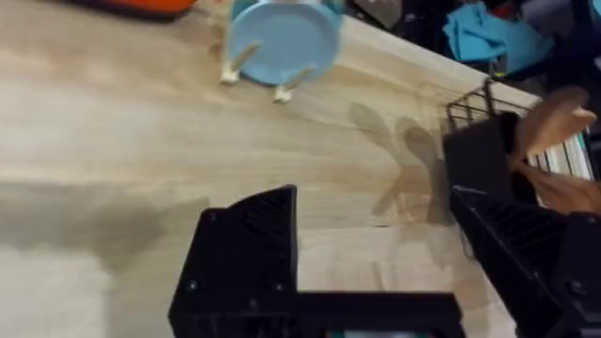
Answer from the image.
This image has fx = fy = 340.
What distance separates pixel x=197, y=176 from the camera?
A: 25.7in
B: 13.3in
B
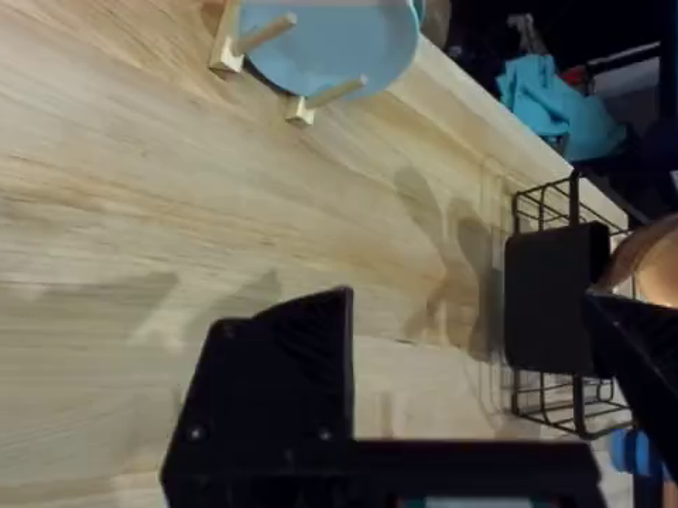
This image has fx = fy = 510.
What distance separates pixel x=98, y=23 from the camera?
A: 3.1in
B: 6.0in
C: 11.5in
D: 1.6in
C
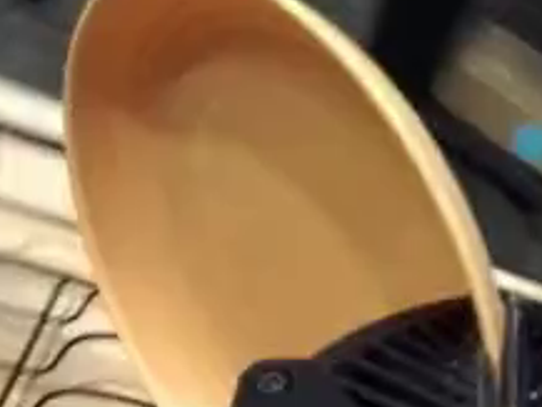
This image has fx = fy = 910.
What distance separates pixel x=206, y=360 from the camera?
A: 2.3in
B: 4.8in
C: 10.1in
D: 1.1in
C
